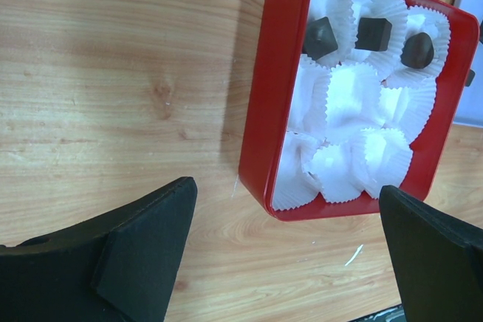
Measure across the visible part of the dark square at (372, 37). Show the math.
Real size ≈ 2.6 cm
Edge pixels: (371, 50), (375, 18)
Size in the image = sqrt((375 - 371)^2 + (50 - 18)^2) = 32 px
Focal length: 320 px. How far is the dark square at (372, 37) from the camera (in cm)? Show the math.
Distance from the camera = focal length * real size / size in the image = 320 * 2.6 / 32 = 26.0 cm
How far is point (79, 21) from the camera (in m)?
0.190
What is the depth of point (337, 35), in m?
0.254
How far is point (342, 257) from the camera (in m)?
0.381
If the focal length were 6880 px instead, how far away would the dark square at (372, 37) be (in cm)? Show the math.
Distance from the camera = focal length * real size / size in the image = 6880 * 2.6 / 32 = 559.0 cm
